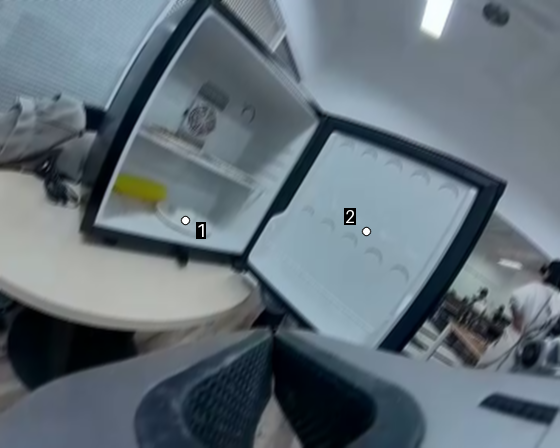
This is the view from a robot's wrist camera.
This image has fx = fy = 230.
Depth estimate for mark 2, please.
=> ~45.2 centimeters
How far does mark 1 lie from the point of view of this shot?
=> ~54.7 centimeters
